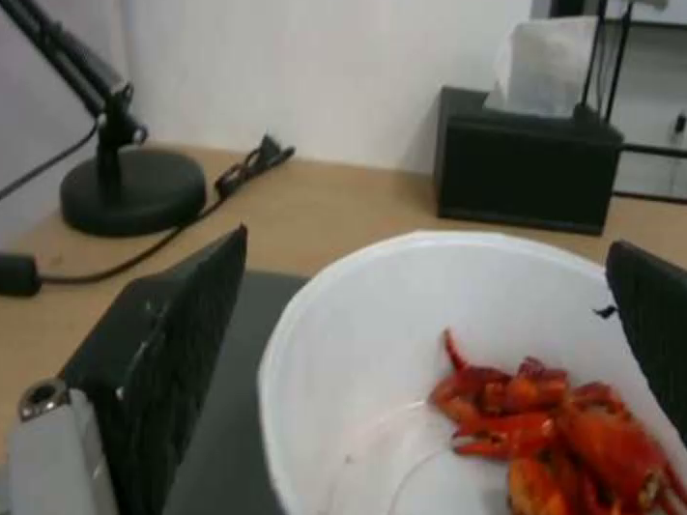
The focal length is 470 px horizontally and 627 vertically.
(1) Could you tell me how long the black box near (506, 169) is in the real world, in centimeters? Number only.
Solution: 20.6
(2) How far is the white bowl near (371, 485) from me, looking through this camera, in centimeters? Number only.
Solution: 27.2
(3) Say how far the black box near (506, 169) is from the white bowl near (371, 485). Answer in centimeters. Number only.
Solution: 34.7
(4) Say the depth of the black box near (506, 169). Answer in centimeters. Number only.
Solution: 53.6
